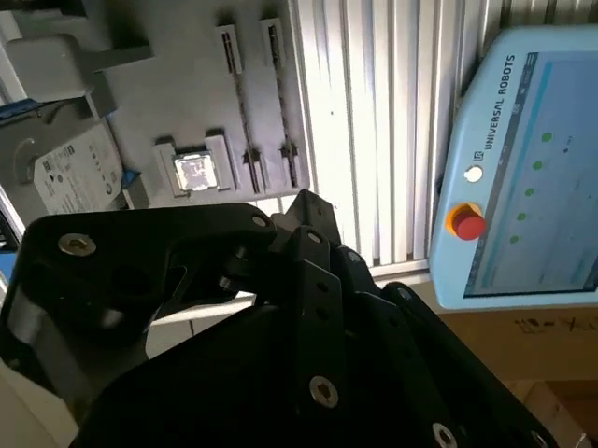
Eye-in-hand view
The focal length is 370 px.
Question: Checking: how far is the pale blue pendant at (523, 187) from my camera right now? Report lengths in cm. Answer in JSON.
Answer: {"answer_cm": 36.4}

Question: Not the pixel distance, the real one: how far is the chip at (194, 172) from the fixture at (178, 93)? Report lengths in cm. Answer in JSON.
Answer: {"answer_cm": 6.9}

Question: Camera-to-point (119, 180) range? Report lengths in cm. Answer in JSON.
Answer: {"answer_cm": 32.8}

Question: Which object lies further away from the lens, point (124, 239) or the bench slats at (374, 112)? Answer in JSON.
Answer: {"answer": "bench slats at (374, 112)"}

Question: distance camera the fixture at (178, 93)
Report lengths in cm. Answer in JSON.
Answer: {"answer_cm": 31.8}

